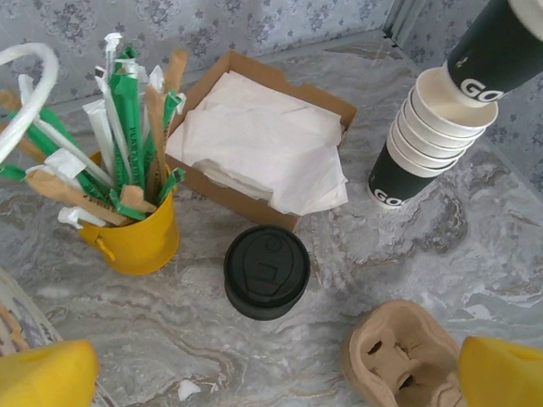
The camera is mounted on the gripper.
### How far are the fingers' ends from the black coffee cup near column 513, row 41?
31.3 centimeters in a straight line.

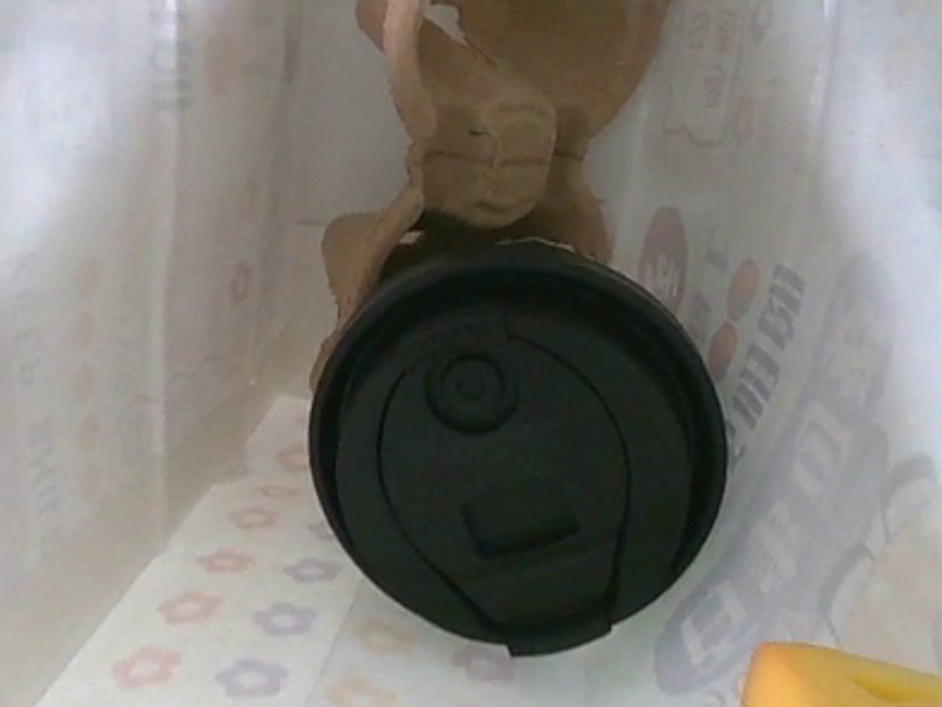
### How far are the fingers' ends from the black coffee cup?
9.6 centimeters in a straight line.

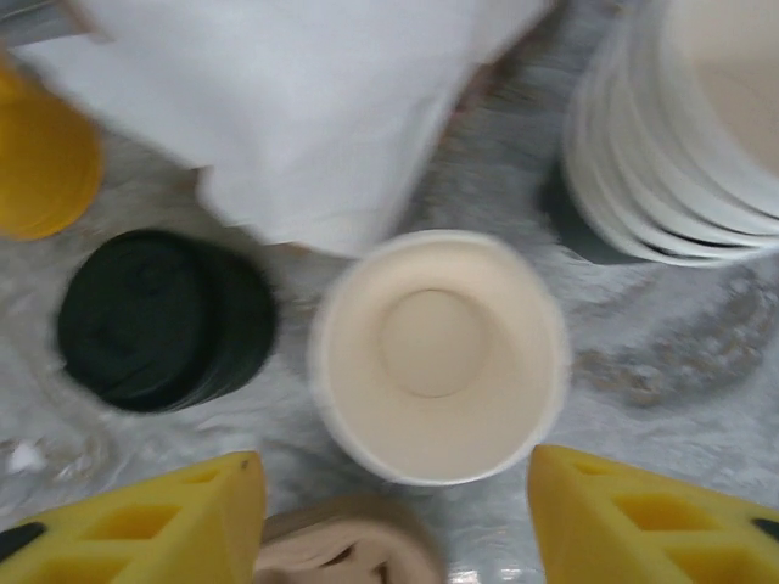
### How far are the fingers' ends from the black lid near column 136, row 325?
17.8 centimeters in a straight line.

